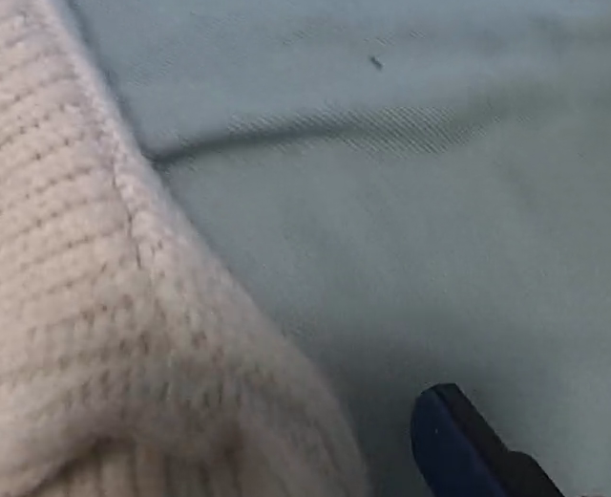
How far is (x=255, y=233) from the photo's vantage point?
139 millimetres

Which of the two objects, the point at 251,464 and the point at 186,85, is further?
the point at 186,85

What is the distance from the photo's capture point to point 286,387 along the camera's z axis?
112 mm

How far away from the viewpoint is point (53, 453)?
93 mm

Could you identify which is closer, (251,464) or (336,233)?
(251,464)

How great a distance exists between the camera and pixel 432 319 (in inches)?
5.72

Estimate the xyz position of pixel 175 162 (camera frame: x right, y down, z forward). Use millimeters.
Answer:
(-31, -21, 139)

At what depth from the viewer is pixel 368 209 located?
151 millimetres

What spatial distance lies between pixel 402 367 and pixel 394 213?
4.0 cm

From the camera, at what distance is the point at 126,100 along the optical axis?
0.141 m

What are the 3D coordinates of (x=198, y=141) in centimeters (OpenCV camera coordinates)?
(-2.6, -2.7, 14.3)

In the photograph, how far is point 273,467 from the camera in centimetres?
10.5

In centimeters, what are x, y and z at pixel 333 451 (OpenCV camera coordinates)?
(0.7, 4.0, 11.3)

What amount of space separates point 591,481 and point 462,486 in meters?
0.080

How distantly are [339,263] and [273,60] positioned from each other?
6.1 cm

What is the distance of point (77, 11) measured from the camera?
149mm

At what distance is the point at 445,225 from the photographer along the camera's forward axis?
157 mm

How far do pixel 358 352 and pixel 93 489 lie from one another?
0.067 metres

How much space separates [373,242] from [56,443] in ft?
0.293

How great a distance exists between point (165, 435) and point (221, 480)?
0.014 m
